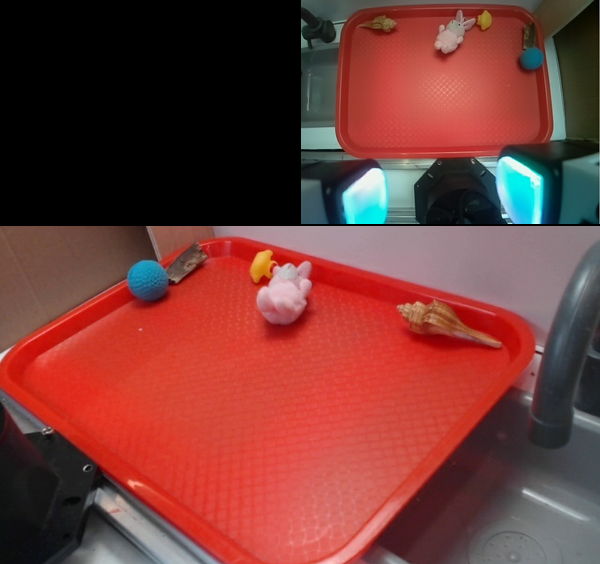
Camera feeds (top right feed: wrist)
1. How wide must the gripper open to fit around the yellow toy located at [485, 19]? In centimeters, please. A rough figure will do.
My estimate is 3 centimeters.
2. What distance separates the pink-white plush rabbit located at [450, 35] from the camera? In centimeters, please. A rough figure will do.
About 27 centimeters.
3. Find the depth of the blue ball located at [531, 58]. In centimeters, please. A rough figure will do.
Around 29 centimeters.
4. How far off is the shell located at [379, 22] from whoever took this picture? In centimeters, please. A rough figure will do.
It's about 28 centimeters away.
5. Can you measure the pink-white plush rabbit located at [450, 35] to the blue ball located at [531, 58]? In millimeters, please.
Straight line: 165 millimeters.
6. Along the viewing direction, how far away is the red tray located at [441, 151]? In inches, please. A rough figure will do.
11 inches.
